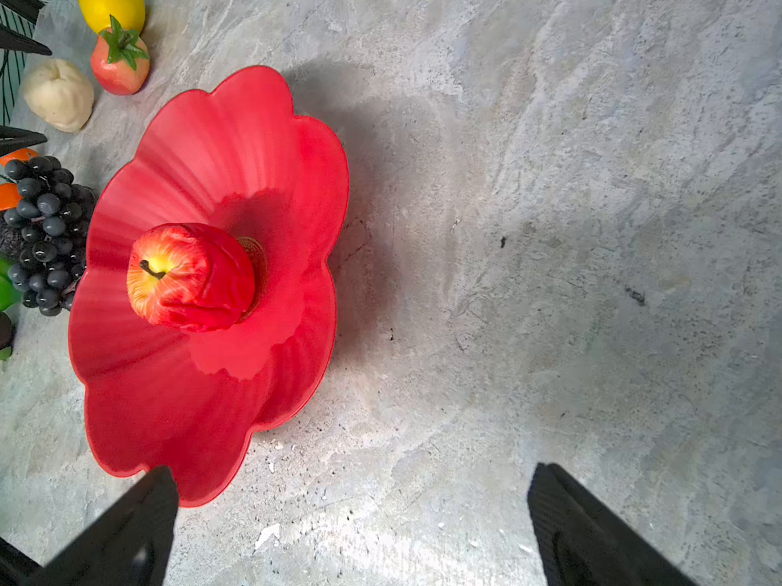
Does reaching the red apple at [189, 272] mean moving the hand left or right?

left

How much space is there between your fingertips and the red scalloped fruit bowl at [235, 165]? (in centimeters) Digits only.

25.2

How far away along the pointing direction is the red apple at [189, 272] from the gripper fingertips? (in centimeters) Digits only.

13.4

